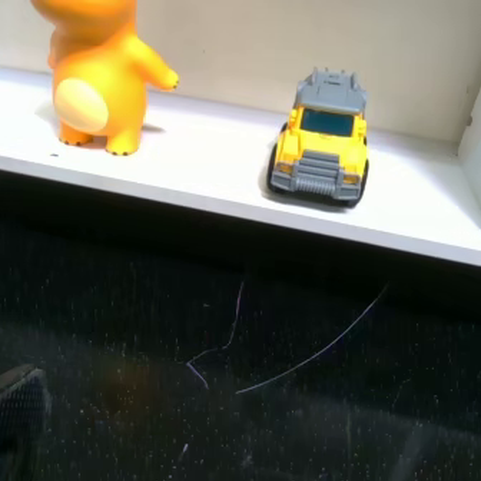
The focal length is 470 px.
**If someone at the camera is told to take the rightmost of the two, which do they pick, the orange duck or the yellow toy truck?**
the yellow toy truck

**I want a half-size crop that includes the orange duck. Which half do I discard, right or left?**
right

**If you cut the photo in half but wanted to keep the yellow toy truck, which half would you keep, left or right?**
right

